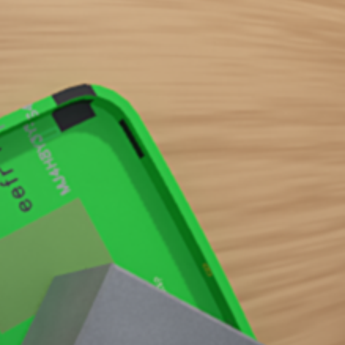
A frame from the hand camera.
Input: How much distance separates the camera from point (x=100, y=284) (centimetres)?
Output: 11.0 cm
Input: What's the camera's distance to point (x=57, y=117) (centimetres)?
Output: 16.4 cm
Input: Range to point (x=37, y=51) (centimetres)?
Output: 17.1 cm
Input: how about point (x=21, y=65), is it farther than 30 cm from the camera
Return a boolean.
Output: False
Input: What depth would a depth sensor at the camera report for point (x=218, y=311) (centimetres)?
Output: 17.5 cm
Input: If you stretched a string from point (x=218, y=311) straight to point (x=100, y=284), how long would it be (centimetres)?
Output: 7.7 cm
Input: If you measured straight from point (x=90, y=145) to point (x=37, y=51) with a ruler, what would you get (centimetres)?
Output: 3.8 cm
